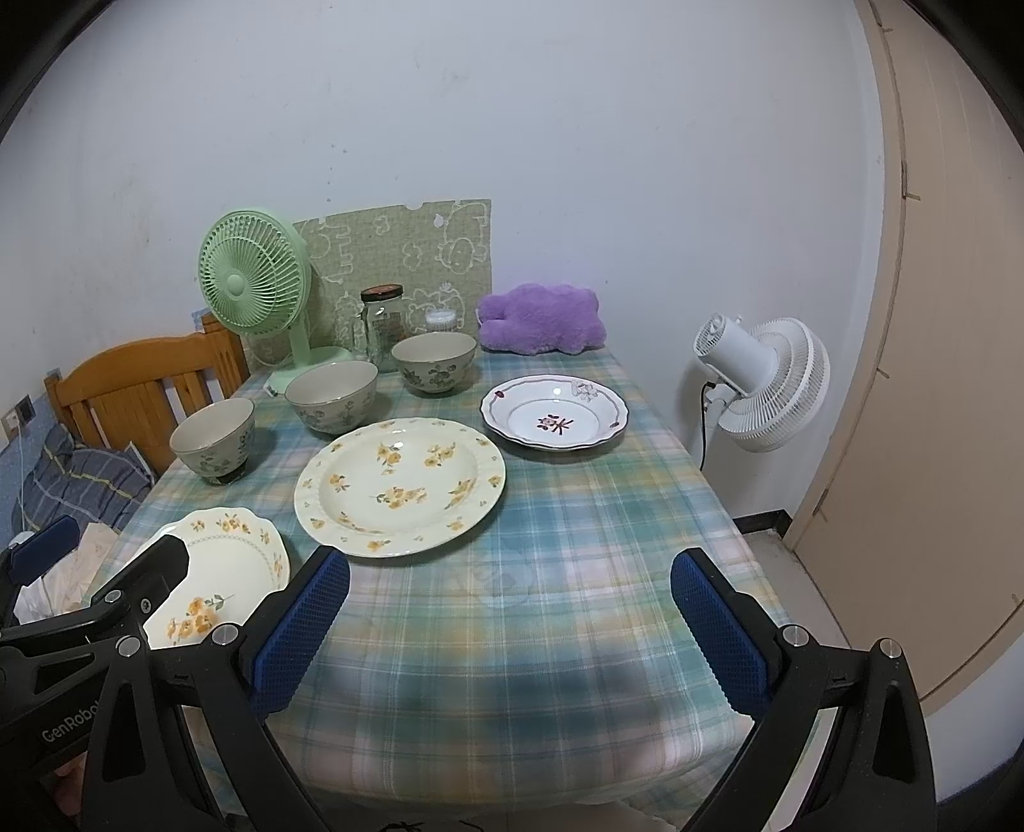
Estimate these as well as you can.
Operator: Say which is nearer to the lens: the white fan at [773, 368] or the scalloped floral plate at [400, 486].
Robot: scalloped floral plate
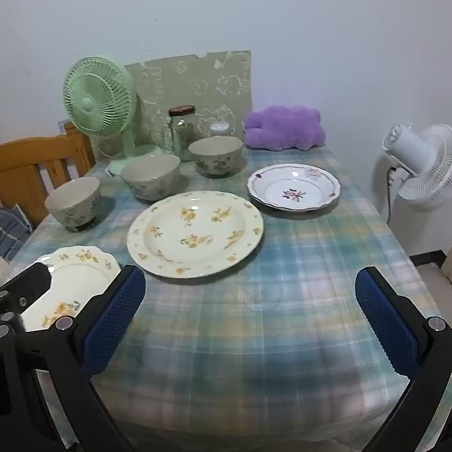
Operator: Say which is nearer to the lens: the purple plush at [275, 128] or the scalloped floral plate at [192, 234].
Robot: scalloped floral plate
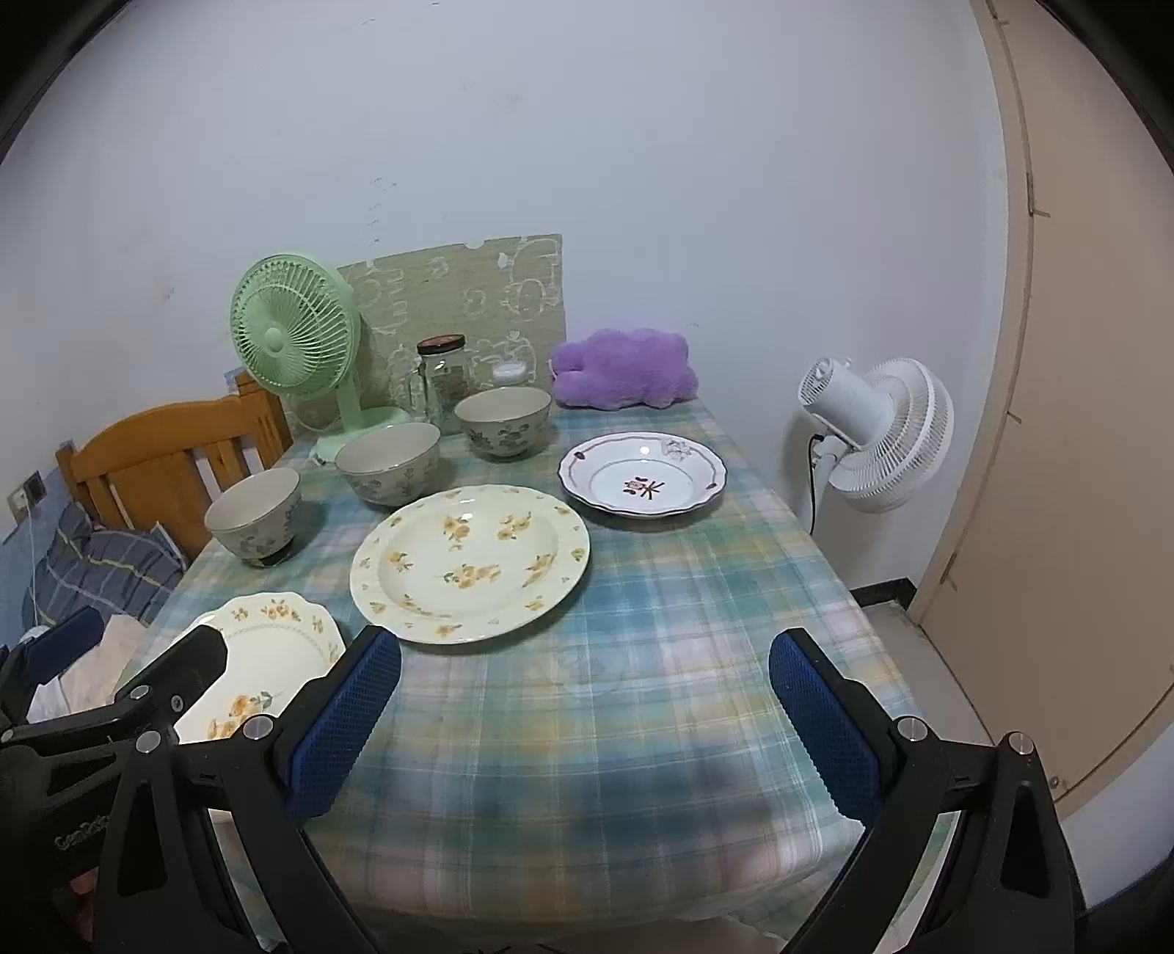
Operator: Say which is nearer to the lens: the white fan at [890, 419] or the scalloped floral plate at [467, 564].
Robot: scalloped floral plate
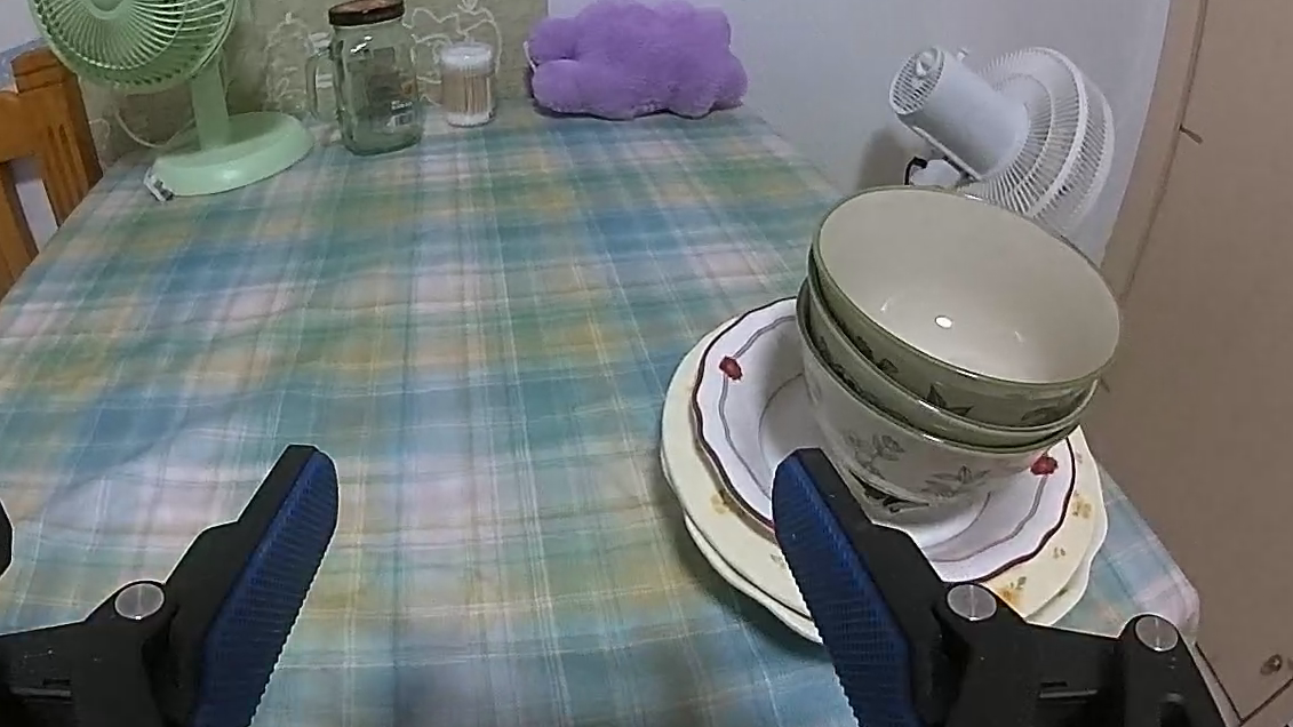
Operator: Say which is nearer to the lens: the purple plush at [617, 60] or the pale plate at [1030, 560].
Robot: pale plate
